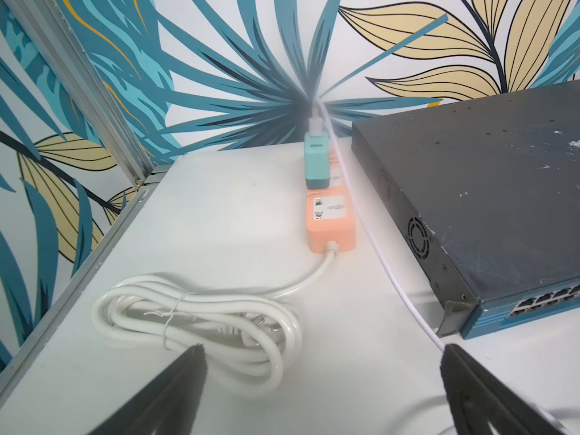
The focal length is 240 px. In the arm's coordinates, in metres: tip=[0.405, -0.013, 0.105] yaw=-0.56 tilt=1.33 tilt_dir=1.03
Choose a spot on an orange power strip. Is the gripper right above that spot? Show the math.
Orange power strip: pixel (328, 203)
Going straight down, the gripper lands at: (330, 418)
Gap right in the picture ≈ 0.003 m
Gap up in the picture ≈ 0.164 m
Picture right, in the arm's axes = (cos(yaw), sin(yaw)) = (cos(-0.56), sin(-0.56)) = (0.847, -0.531)
Picture up, in the arm's axes = (-sin(yaw), cos(yaw)) = (0.531, 0.847)
Move = gap right × picture right + gap up × picture up = 0.003 × (0.847, -0.531) + 0.164 × (0.531, 0.847) = (0.090, 0.137) m
New position = tip + move = (0.405, -0.013) + (0.090, 0.137) = (0.495, 0.124) m
Length of the move = √(0.090² + 0.137²) = 0.164 m
Lined up (within 0.02 m)? 0.164 ≥ 0.02, so no
